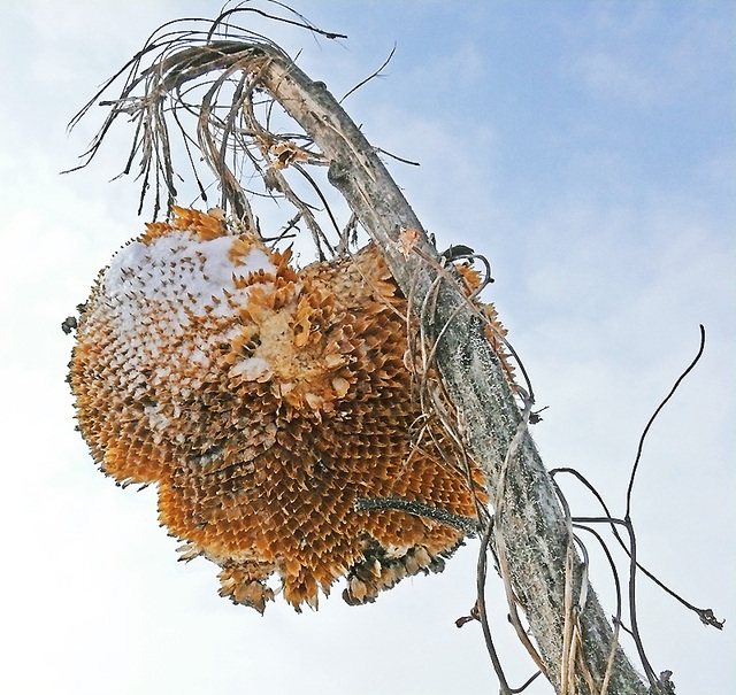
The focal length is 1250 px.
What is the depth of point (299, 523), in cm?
57.0
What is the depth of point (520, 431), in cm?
55.7
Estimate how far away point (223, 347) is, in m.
0.56
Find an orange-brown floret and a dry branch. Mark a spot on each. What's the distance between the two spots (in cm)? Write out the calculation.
Orange-brown floret: at (263, 411), depth: about 55.4 cm
Dry branch: at (435, 311), depth: about 57.6 cm
Difference in the image plane: about 8.9 cm
Depth difference = 57.6 - 55.4 = 2.2 cm
Total distance = sqrt(difference in the image plane^2 + depth difference^2) = sqrt(8.9^2 + 2.2^2) = 9.2 cm
